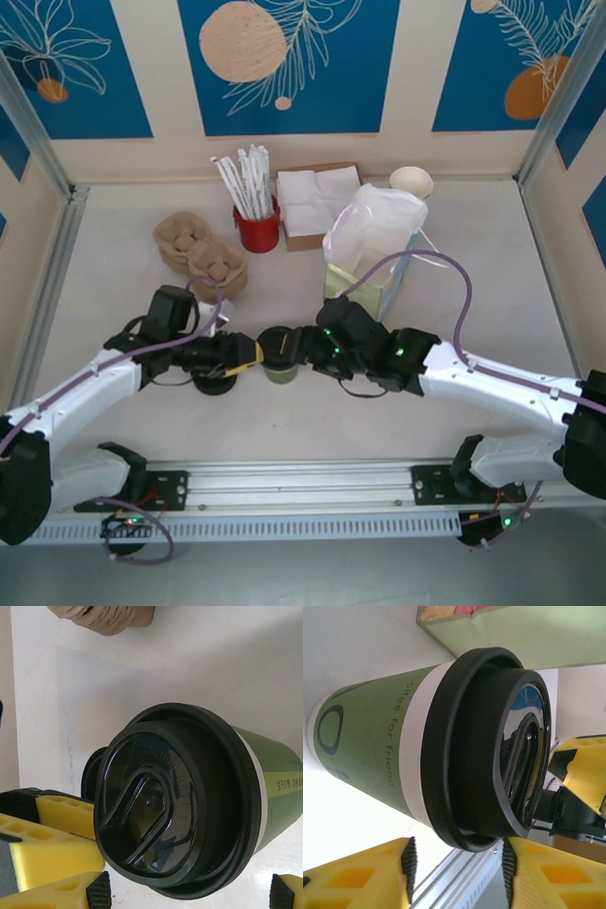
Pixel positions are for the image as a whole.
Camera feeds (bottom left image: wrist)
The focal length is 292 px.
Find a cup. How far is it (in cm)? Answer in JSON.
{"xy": [196, 806], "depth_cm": 10.6}
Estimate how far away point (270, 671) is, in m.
0.216
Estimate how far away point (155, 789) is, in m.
0.125
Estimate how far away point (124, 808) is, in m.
0.136
